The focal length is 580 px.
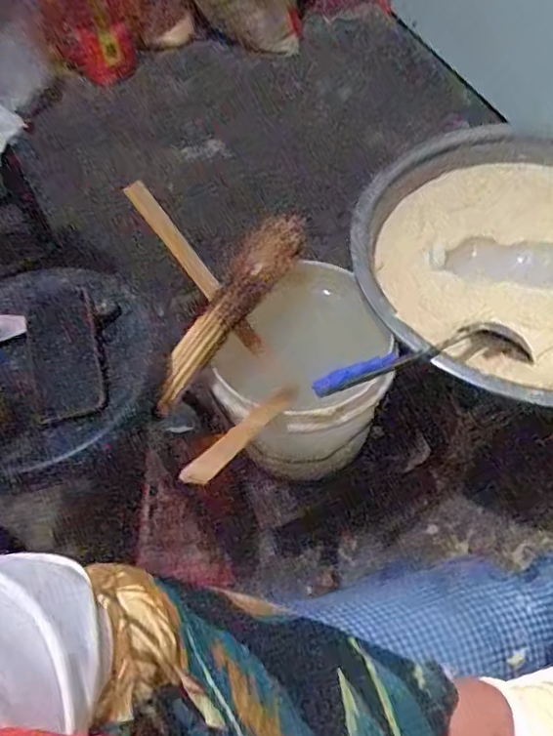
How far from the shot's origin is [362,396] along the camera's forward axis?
0.71 metres

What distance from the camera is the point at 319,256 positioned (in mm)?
870

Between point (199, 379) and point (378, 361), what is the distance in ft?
0.74

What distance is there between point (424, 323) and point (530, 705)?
1.775 feet

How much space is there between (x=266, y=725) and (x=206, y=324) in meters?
0.50

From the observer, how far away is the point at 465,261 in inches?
34.00

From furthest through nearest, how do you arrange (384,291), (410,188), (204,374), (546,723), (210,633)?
(410,188) > (384,291) > (204,374) > (546,723) > (210,633)

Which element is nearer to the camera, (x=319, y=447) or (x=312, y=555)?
(x=319, y=447)

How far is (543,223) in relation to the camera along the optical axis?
2.913 ft

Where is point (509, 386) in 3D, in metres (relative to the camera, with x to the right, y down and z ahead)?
(0.284, 0.022, 0.713)

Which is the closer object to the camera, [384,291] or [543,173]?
[384,291]

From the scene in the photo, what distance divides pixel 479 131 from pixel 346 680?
902 mm

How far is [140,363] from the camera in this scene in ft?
2.40

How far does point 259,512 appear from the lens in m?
0.87

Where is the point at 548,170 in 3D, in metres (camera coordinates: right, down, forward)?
(0.450, -0.328, 0.966)

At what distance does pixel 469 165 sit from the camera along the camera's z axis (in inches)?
38.35

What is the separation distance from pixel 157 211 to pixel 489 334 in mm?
473

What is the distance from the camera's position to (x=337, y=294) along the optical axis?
87.4cm

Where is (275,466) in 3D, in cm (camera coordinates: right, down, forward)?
(-0.2, 14.2, 84.3)

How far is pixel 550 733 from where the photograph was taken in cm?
36.2

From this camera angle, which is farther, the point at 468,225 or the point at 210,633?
the point at 468,225

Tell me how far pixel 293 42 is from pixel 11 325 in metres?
0.47

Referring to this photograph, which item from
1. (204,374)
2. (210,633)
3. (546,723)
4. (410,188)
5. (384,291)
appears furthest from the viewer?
(410,188)
